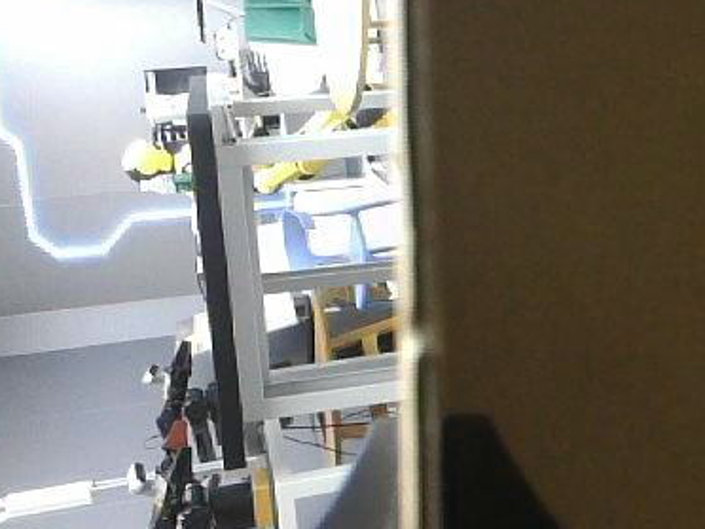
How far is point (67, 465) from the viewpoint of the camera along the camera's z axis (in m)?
4.625

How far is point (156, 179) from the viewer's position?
3.908m

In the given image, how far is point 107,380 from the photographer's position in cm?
531.8

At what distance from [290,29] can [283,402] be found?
4.947ft

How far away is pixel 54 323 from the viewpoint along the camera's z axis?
5714 millimetres

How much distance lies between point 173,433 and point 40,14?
12.509ft

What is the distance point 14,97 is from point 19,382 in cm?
157.3

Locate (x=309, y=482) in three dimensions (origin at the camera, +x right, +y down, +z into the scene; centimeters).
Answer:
(-10.0, 52.3, 228.3)

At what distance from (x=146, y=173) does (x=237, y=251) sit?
6.949ft

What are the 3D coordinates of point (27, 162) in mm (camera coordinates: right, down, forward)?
(-1827, -583, 5484)

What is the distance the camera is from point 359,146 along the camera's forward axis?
201.9 cm

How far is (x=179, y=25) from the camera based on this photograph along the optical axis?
5.333 meters

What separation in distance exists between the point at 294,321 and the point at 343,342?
15.06 inches

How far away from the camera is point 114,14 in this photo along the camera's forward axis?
5.278 m

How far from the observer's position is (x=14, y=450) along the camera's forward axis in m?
4.779

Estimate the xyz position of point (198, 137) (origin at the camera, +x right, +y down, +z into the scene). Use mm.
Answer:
(-294, -244, 1822)

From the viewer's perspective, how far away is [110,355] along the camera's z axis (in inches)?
218.89
